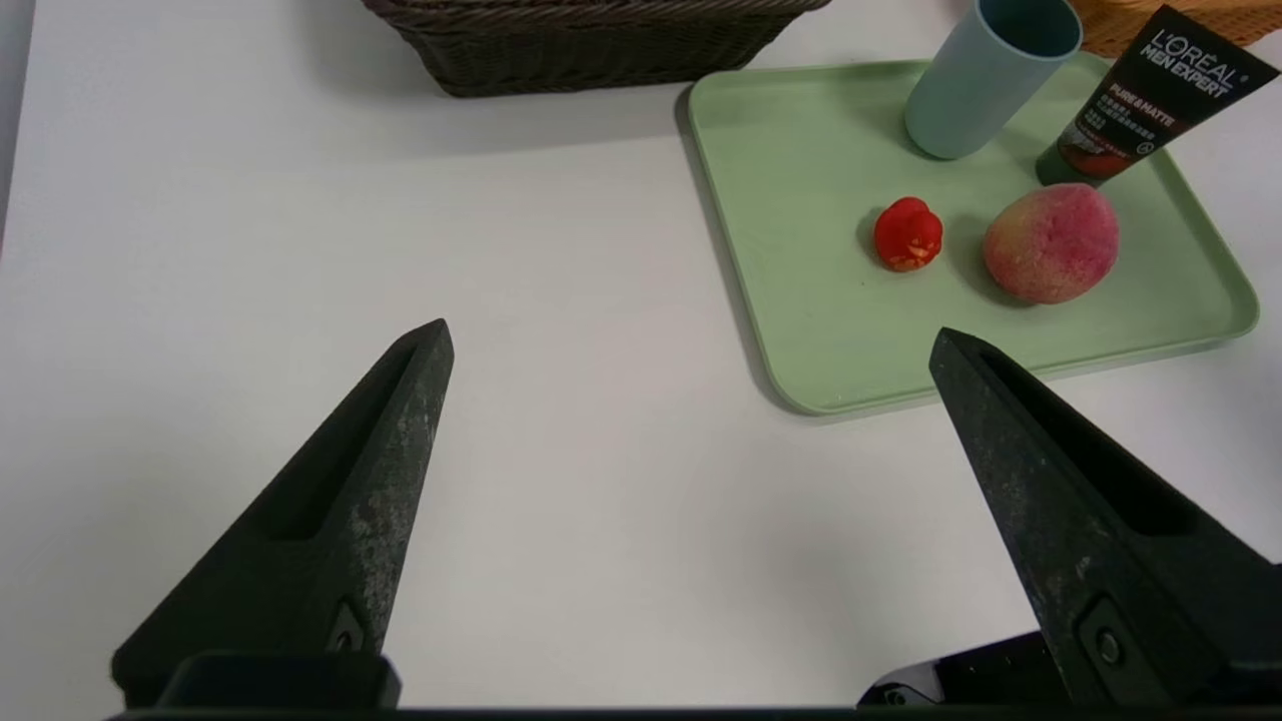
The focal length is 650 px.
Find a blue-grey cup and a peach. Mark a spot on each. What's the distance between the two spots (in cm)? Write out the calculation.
Blue-grey cup: pixel (968, 101), depth ~ 43.0 cm
Peach: pixel (1053, 233), depth ~ 39.3 cm
Difference across the image ~ 10.2 cm
Depth difference = 43.0 - 39.3 = 3.7 cm
Straight-line distance = sqrt(difference across the image**2 + depth difference**2) = sqrt(10.2**2 + 3.7**2) = 10.9 cm
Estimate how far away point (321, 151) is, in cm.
42.1
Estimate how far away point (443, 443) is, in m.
0.36
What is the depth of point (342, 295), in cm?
38.5
